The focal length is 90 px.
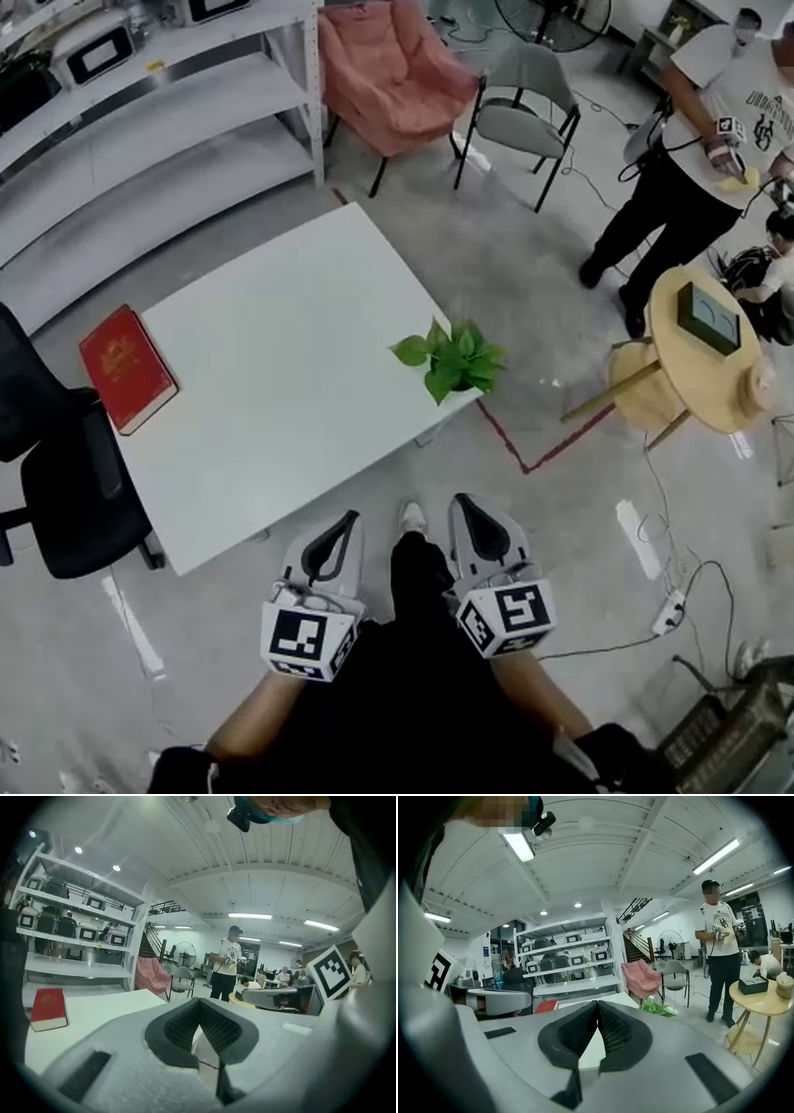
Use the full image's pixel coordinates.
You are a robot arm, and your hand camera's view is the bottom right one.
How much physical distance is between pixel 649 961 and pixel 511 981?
5.545 metres

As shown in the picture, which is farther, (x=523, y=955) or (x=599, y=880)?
(x=599, y=880)

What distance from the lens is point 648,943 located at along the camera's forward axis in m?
4.667

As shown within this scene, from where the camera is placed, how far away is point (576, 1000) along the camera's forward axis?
7.166 feet

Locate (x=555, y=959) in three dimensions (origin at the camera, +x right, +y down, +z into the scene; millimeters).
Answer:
(-880, 83, 1855)

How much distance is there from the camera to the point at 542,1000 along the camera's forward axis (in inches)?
87.77

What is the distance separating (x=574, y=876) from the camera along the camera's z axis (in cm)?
171.7

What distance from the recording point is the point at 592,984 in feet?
5.890

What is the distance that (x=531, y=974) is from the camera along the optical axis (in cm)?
159.2

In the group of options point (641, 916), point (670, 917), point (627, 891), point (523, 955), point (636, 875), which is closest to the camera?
point (523, 955)

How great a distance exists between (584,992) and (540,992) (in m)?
1.111

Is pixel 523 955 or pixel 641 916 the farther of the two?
pixel 641 916

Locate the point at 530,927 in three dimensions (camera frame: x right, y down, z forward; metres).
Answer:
(-5.368, -2.284, 6.501)

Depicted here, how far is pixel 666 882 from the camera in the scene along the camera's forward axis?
2.061 meters

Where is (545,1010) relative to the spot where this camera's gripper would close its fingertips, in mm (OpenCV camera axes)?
(-402, 377, 523)

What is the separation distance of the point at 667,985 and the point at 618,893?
251.8cm

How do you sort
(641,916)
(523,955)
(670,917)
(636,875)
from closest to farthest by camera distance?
(523,955), (636,875), (670,917), (641,916)

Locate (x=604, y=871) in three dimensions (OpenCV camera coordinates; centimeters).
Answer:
(16.5, -192.4, 170.4)

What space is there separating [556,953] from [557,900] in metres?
1.434

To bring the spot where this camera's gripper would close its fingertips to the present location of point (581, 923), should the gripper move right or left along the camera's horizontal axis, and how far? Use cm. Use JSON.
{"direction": "left", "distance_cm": 30.5}

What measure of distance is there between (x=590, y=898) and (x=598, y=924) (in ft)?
2.649

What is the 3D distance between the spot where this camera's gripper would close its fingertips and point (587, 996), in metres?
2.410

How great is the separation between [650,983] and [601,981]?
1.013m

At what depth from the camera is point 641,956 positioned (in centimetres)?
501.9

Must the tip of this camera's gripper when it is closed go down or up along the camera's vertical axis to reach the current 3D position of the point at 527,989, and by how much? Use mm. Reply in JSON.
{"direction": "down", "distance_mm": 321}

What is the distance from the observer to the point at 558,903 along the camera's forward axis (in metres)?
2.204

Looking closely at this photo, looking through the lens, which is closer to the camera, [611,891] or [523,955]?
[523,955]
